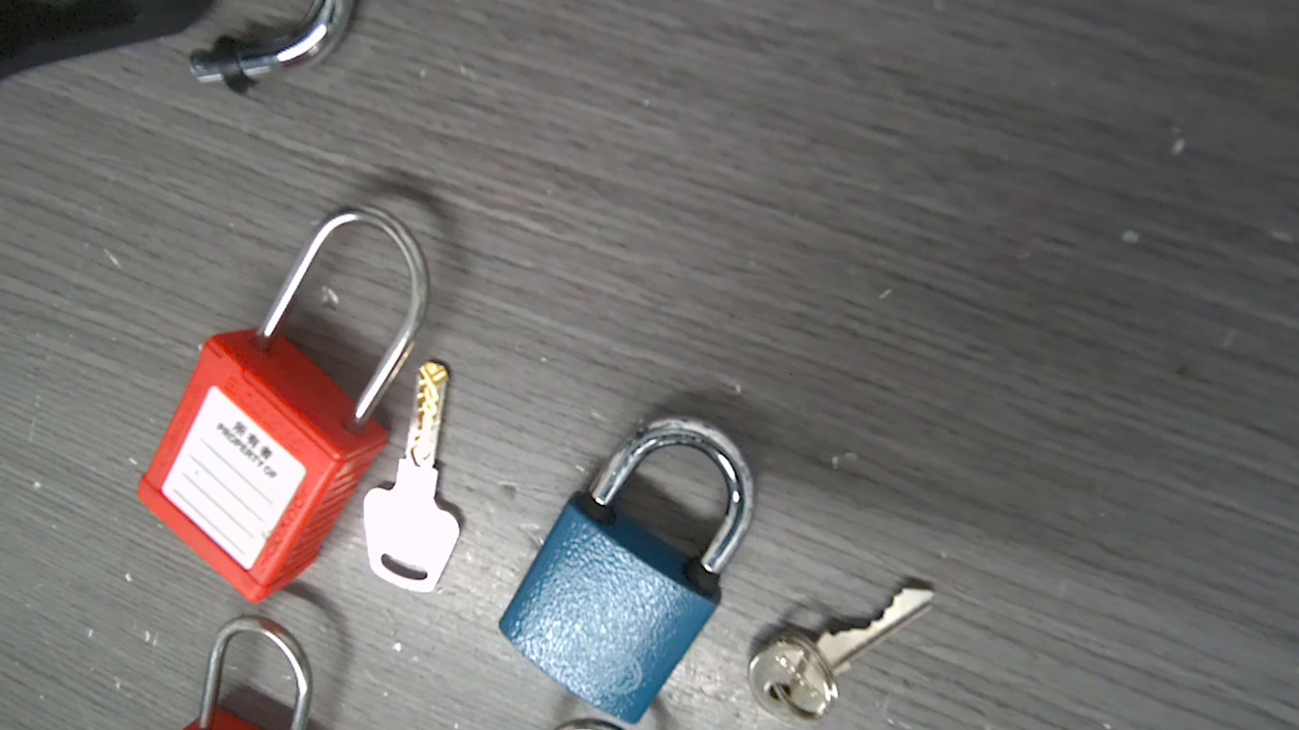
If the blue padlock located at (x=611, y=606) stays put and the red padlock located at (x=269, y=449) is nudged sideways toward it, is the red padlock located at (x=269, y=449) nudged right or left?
right

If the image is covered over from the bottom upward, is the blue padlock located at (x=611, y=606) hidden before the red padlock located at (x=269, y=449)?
yes

